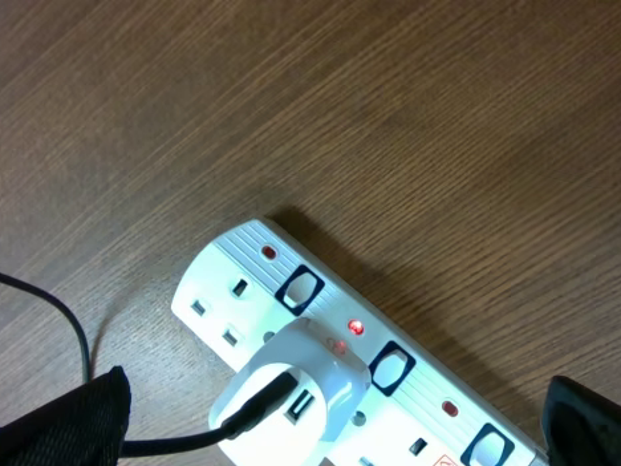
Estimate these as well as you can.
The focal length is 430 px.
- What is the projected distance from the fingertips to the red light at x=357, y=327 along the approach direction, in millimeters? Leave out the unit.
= 91
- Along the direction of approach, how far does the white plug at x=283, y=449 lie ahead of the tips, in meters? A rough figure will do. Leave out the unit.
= 0.04
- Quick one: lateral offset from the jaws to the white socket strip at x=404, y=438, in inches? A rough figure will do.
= right by 1
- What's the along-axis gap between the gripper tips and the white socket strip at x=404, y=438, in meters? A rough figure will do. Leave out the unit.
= 0.06
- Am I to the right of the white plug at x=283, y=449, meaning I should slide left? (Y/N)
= Y
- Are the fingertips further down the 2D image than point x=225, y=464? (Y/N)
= N
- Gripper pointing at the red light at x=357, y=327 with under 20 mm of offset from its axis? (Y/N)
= N
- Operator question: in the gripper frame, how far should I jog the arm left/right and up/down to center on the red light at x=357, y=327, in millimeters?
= right by 9 / down by 49
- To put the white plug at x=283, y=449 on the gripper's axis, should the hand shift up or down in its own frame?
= down
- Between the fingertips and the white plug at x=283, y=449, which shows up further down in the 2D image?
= the white plug at x=283, y=449
